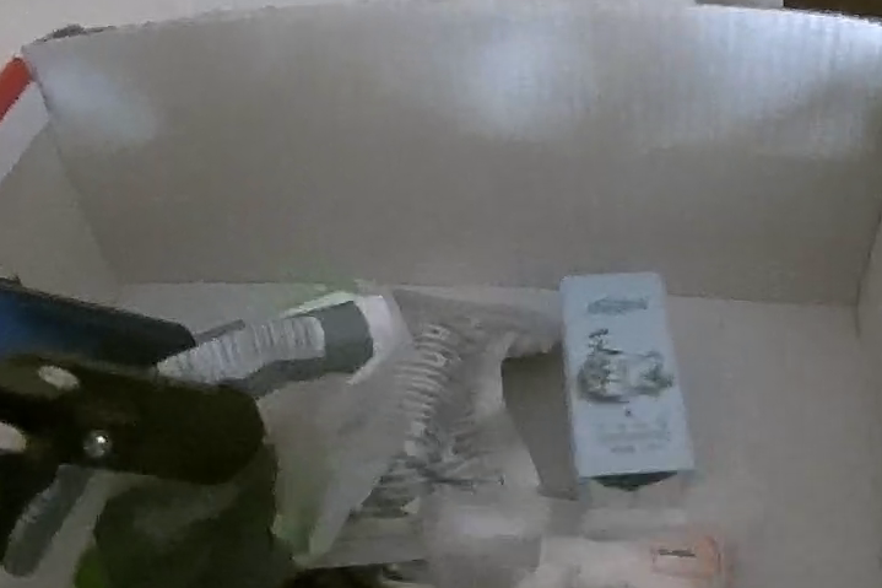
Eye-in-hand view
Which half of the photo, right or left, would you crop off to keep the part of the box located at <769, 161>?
Left
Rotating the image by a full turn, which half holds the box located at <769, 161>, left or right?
Right
